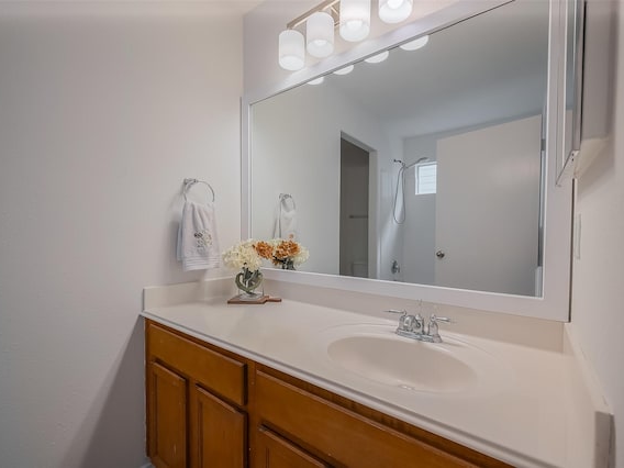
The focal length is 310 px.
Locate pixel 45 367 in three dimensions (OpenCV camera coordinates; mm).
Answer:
(-992, 499, 1211)

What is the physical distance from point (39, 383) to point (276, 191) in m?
1.25

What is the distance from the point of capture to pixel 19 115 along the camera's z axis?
1.14 metres

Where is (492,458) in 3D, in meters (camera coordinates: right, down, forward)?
(0.31, 0.39, 0.52)

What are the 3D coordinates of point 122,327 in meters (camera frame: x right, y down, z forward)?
(-0.82, 0.41, 1.39)

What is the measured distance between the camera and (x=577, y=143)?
0.48 m

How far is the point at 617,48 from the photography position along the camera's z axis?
0.41 m

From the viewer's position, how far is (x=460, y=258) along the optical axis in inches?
43.4

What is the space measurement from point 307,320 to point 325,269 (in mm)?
317

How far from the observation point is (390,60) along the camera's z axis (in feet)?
4.11

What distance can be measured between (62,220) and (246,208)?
2.70 ft

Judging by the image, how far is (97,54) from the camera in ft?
4.27

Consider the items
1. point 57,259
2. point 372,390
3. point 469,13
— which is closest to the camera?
point 372,390

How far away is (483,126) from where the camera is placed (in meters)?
1.05

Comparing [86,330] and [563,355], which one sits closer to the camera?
[563,355]

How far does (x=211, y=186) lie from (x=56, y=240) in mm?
695

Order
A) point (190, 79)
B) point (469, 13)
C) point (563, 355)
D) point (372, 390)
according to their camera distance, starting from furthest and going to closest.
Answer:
point (190, 79) > point (469, 13) > point (563, 355) > point (372, 390)

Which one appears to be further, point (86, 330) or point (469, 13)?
point (86, 330)

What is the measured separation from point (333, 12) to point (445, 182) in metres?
0.95

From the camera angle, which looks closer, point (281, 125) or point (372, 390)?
point (372, 390)

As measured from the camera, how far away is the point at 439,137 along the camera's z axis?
115 cm

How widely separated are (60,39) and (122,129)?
35 cm

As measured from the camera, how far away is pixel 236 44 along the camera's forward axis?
1.79 meters
